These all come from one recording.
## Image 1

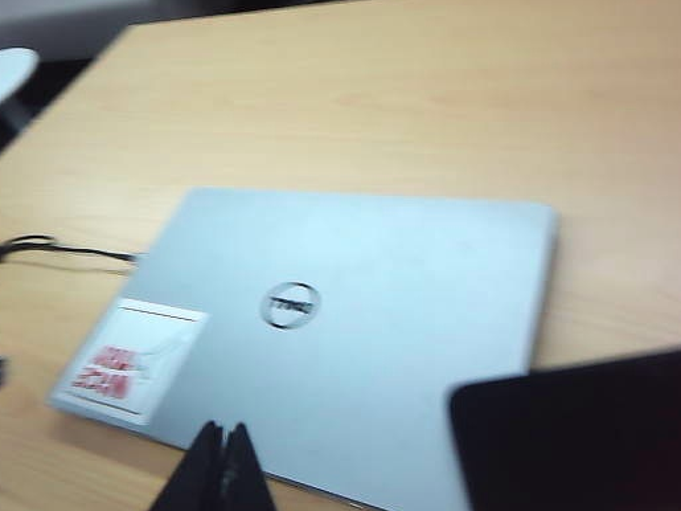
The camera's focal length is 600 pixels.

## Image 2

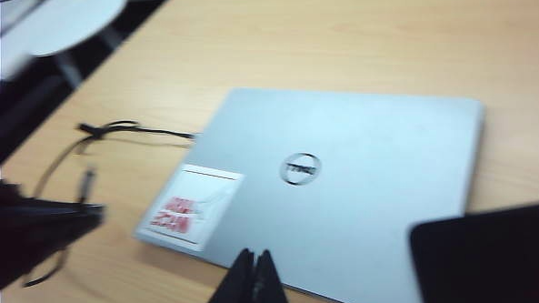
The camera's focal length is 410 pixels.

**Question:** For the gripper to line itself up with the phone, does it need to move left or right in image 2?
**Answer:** right

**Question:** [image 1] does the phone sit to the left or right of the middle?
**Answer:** right

